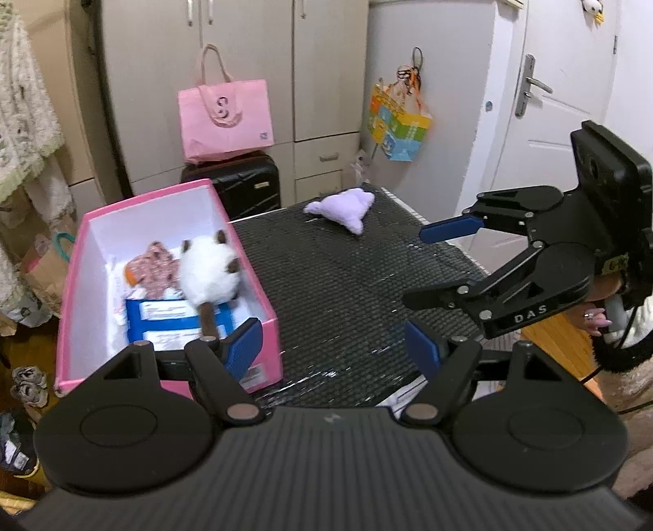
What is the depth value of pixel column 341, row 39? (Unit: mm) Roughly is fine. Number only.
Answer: 1039
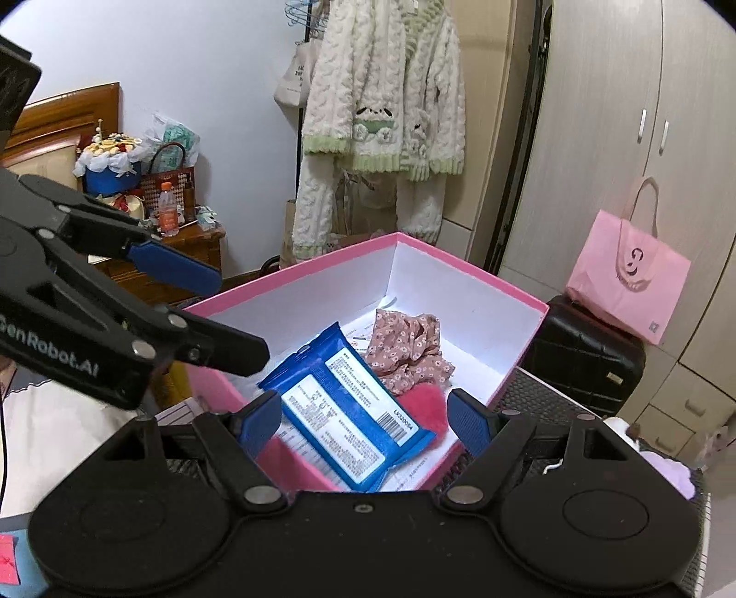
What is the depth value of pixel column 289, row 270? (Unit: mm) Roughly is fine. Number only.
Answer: 304
